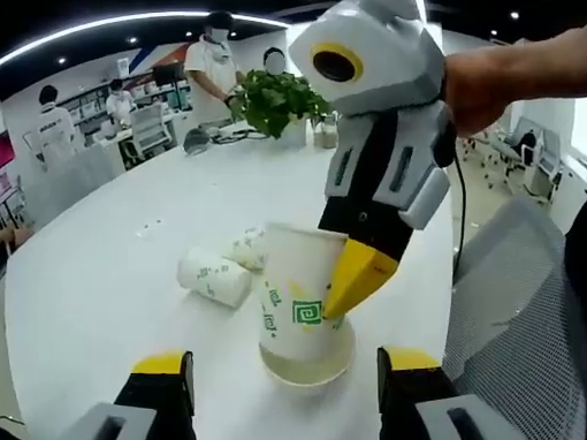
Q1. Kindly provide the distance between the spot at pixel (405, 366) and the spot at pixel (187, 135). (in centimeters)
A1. 109 centimeters.

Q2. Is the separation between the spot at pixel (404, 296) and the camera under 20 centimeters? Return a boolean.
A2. False

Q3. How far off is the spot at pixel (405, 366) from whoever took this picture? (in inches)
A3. 3 inches.

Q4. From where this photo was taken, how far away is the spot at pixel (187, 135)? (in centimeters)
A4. 94 centimeters.

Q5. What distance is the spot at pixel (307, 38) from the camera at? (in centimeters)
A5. 10 centimeters.

